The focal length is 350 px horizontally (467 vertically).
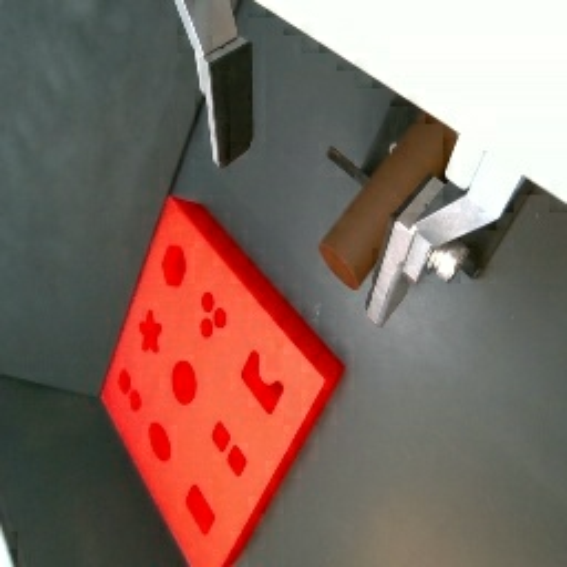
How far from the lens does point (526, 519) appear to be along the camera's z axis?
0.258 meters

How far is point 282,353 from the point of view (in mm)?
309

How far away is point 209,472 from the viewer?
14.03 inches

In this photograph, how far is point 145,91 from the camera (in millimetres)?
399

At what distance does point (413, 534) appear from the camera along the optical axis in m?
0.300

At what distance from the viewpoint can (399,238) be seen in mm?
108

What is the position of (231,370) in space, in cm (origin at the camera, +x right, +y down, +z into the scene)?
(-4.4, 6.2, 33.9)

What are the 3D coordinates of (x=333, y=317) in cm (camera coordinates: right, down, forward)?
(5.5, 2.3, 33.7)

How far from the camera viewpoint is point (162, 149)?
1.395ft

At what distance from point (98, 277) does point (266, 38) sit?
31.6 centimetres

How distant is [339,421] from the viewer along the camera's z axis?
1.097 ft

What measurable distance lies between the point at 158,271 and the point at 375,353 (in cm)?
24.4

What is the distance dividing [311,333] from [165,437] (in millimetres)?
215

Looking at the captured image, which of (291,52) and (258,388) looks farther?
(291,52)

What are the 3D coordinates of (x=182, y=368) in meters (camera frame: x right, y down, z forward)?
(-0.106, 0.070, 0.390)

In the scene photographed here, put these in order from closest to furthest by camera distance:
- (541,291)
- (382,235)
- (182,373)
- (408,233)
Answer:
(408,233)
(382,235)
(541,291)
(182,373)

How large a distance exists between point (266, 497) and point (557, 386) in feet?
0.842

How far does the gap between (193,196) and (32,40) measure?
0.203 meters

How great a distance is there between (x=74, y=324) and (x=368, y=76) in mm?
448

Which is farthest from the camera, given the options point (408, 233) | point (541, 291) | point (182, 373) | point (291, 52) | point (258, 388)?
point (182, 373)

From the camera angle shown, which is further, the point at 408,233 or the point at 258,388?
the point at 258,388

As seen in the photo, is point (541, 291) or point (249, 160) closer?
point (541, 291)

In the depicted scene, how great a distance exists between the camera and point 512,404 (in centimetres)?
26.2
